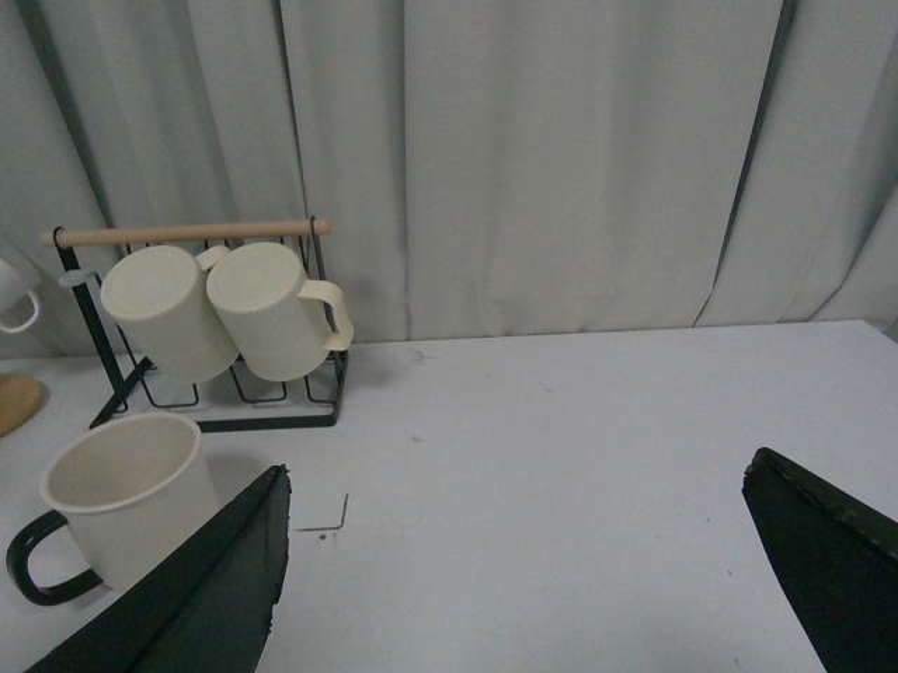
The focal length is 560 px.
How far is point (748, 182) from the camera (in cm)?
54.7
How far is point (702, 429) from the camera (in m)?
0.51
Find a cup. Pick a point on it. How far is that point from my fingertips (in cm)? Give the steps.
Where the fingertips would meet: pixel (493, 468), depth ≈ 10.0 cm
Cup: pixel (270, 304), depth ≈ 41.9 cm
Ahead = object depth − fingertip depth = 41.9 − 10.0 = 31.9 cm
Right of the fingertips ≈ -14.2 cm
Down from the fingertips ≈ -5.1 cm
Total distance = √(ahead² + right² + down²) = √(31.9² + (-14.2)² + (-5.1)²) = 35.3 cm
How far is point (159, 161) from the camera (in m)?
0.49
